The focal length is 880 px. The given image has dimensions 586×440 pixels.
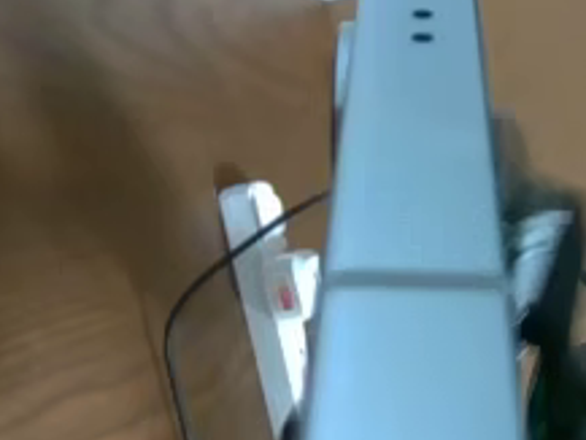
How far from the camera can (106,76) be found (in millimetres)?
547

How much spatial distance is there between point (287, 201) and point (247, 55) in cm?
13.3

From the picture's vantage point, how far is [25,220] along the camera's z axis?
44.5cm

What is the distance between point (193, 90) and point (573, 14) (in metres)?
0.50

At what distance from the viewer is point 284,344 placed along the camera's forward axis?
0.66m

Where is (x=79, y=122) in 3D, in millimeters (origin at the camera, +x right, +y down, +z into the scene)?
(-117, -54, 508)

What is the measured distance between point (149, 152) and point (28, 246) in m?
0.15

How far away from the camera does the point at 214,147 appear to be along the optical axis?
0.68 meters

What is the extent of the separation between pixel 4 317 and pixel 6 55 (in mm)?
134

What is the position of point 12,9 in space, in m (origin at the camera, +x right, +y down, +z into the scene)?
(-0.141, -0.107, 0.470)

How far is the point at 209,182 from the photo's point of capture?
2.149 feet

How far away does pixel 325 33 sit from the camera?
3.418 ft

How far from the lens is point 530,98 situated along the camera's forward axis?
0.99 m

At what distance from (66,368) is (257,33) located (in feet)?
1.47

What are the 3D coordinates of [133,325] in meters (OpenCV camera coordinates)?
(-0.090, 0.061, 0.519)

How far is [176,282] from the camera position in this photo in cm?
57.5

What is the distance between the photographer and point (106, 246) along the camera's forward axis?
508 millimetres
